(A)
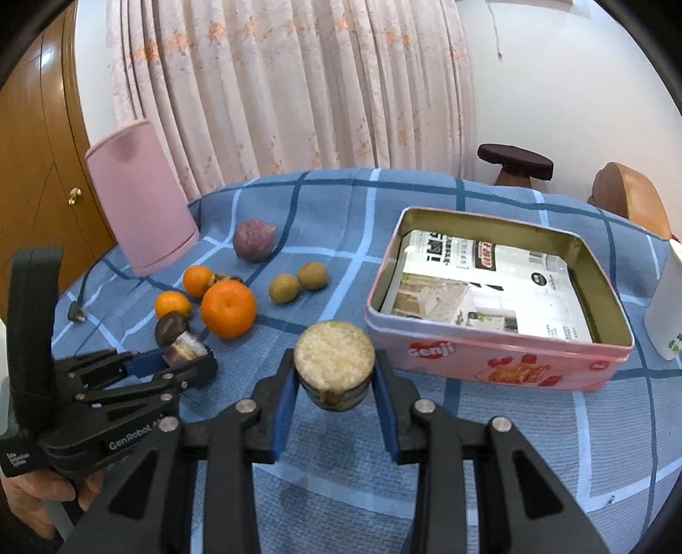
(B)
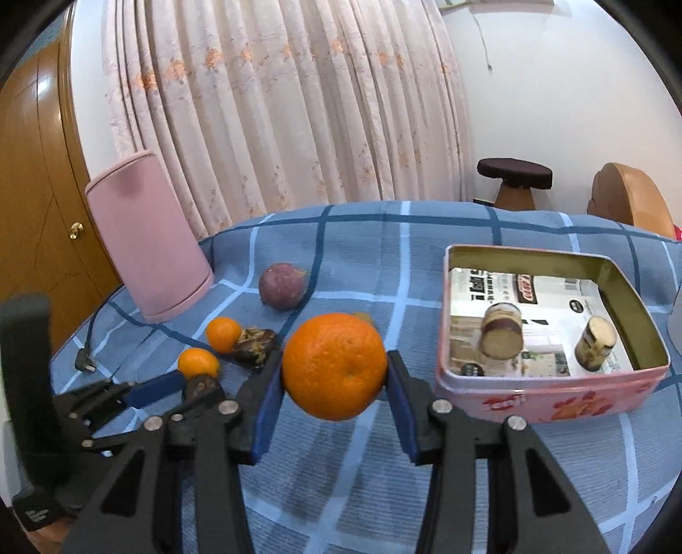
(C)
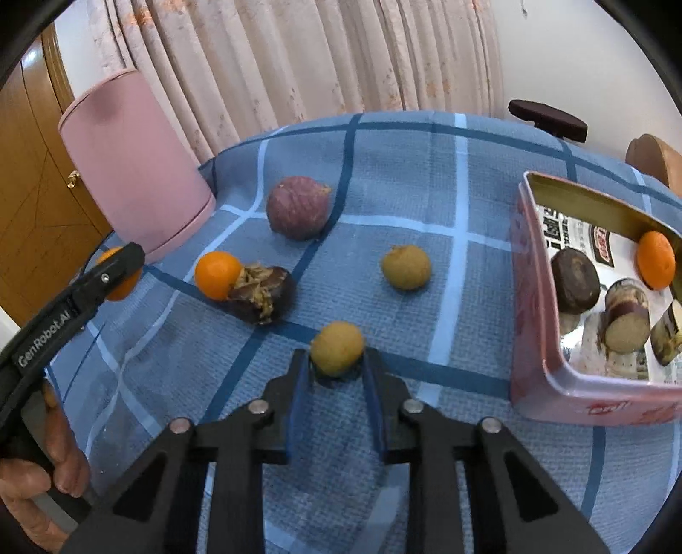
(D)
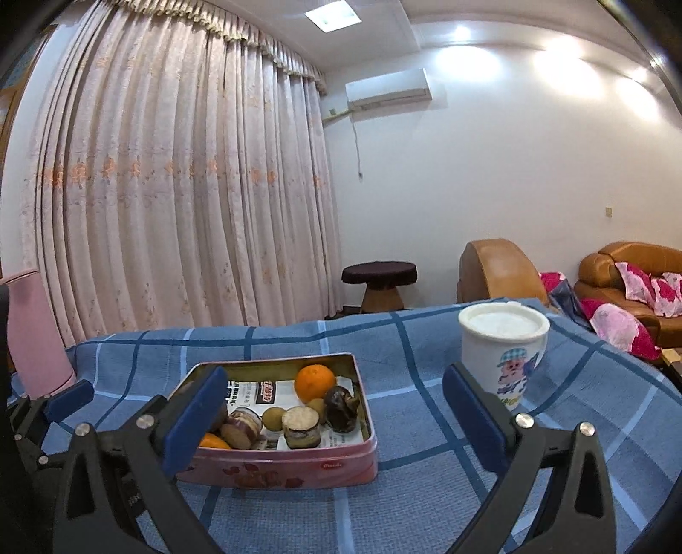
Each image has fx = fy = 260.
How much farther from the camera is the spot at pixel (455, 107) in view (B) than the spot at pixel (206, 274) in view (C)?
141.1 centimetres
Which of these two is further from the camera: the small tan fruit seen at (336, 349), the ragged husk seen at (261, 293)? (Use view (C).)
The ragged husk
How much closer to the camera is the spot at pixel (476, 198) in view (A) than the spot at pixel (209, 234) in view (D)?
103.4 centimetres
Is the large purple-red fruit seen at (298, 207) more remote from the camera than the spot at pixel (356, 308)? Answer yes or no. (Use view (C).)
Yes
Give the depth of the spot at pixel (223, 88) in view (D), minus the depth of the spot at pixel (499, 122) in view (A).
-38.8 centimetres
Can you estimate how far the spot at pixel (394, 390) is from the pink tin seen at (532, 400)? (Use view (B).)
Roughly 9.4 centimetres
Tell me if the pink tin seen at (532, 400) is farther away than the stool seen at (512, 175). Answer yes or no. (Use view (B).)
No
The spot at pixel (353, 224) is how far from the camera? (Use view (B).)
Roughly 30.7 centimetres
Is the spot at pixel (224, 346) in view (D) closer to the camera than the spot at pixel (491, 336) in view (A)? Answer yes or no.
No
